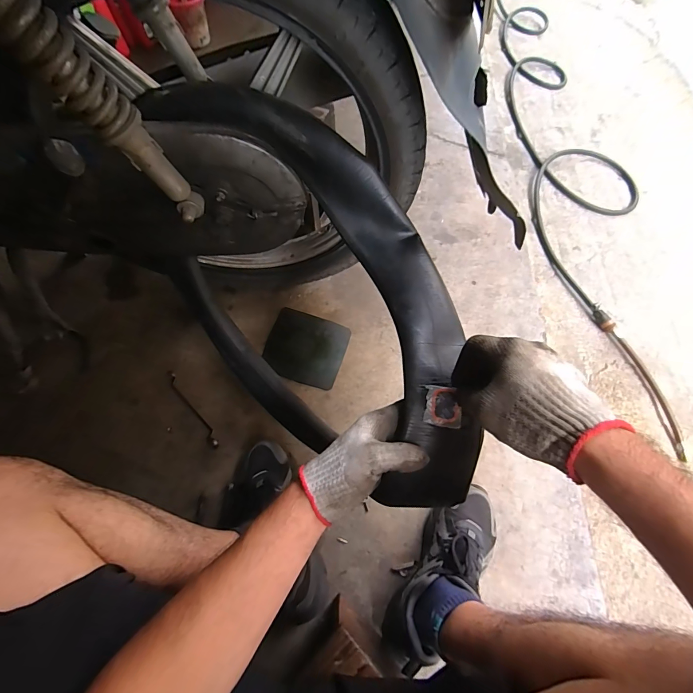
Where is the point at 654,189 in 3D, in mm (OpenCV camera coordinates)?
(939, -479, 1061)

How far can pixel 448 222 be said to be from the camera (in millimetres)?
907

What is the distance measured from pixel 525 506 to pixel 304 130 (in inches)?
27.64

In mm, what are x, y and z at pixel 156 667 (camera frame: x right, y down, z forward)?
(-140, 237, 257)

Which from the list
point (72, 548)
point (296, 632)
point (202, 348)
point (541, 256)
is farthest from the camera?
point (541, 256)

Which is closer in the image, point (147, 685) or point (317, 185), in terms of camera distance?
point (147, 685)

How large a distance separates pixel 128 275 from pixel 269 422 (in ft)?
1.60

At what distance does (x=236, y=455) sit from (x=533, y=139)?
3.999ft

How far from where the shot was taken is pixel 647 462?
0.20m

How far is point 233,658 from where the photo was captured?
0.915 feet

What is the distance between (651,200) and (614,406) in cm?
71.4

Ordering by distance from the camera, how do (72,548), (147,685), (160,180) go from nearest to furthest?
(147,685) < (72,548) < (160,180)

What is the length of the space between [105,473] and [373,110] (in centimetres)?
75.6

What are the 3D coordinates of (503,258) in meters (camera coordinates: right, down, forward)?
(0.389, -0.217, 0.861)

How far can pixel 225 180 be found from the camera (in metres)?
0.44

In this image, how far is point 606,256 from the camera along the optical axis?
36.30 inches

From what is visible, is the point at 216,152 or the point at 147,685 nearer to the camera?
the point at 147,685

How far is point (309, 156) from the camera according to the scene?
401mm

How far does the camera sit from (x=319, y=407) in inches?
27.72

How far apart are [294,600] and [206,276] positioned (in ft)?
1.98

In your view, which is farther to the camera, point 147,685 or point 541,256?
point 541,256

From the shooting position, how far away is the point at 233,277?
0.75 meters

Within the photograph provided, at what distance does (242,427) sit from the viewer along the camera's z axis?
2.272 feet
